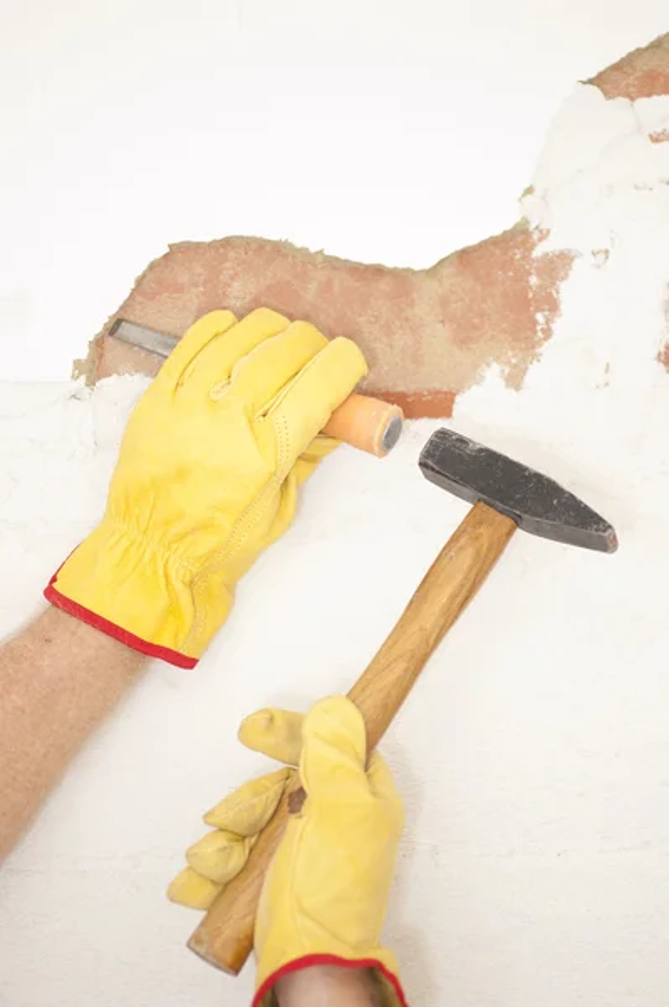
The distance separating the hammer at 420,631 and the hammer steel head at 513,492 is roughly 92 millimetres.
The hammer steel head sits 600 millimetres from the camera.
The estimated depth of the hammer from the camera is 580 millimetres.
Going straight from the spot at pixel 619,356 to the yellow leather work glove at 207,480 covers 245 millimetres.
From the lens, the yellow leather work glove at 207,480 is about 619 millimetres away.
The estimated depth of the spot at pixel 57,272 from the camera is 723 millimetres.
